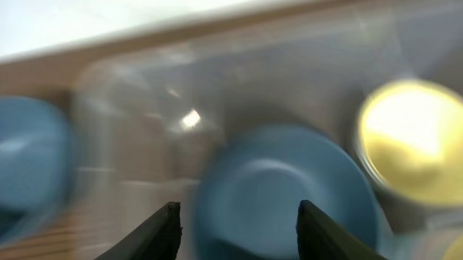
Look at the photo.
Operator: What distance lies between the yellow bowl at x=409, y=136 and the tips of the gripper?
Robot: About 27.3 cm.
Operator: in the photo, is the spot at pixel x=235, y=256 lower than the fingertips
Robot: Yes.
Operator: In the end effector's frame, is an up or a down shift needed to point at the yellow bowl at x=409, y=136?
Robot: Down.
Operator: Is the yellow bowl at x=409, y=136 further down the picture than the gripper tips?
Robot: No.
